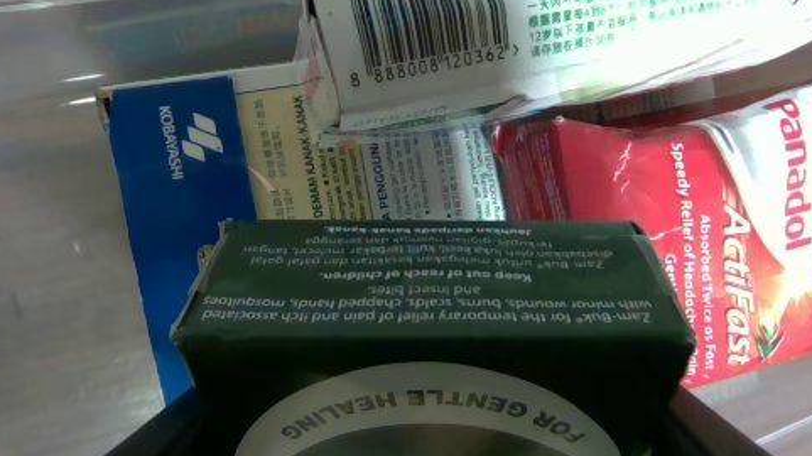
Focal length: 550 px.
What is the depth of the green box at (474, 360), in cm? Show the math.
Actual size ≈ 6.0 cm
Endpoints: (184, 360), (687, 360)
Size in pixels = 687 − 184 = 503 px
Distance = focal length × actual size / size in pixels = 550 × 6.0 / 503 = 6.6 cm
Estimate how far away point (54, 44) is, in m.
0.146
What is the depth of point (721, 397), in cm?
20.9
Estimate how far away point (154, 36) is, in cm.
15.2
